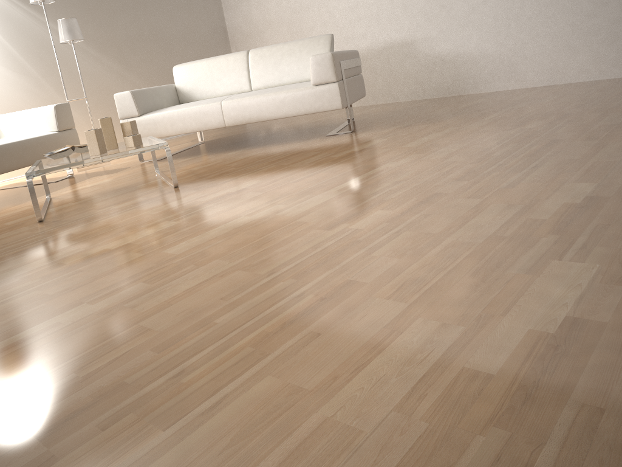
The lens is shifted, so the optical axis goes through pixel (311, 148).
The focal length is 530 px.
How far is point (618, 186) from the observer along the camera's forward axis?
156cm

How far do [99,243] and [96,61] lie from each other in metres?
3.97

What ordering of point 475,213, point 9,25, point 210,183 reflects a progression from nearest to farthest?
point 475,213 < point 210,183 < point 9,25

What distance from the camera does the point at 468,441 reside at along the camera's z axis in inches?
26.7

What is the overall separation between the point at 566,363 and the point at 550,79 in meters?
4.01

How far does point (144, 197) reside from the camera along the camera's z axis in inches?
108

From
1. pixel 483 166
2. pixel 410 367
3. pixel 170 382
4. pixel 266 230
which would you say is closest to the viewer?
pixel 410 367

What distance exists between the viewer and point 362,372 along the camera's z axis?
87cm

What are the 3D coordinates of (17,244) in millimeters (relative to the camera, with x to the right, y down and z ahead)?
(-1235, 403, 2241)

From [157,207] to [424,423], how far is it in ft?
6.40

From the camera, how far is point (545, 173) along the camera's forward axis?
5.99 ft

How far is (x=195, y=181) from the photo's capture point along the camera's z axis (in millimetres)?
2955

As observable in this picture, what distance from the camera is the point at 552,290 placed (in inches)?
40.2

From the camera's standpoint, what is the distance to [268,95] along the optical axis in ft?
12.2

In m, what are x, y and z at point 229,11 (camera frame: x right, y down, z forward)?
(-1.02, -1.71, 6.68)

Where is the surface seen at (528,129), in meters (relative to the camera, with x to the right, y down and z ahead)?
(1.09, -0.09, 2.66)

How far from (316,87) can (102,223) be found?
1.77 m

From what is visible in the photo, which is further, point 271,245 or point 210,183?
point 210,183

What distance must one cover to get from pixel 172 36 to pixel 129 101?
2.35 metres

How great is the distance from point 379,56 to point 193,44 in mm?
2361

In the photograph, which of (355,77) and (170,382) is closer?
(170,382)

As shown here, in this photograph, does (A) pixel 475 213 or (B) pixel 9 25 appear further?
(B) pixel 9 25

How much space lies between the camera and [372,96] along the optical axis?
5.56m
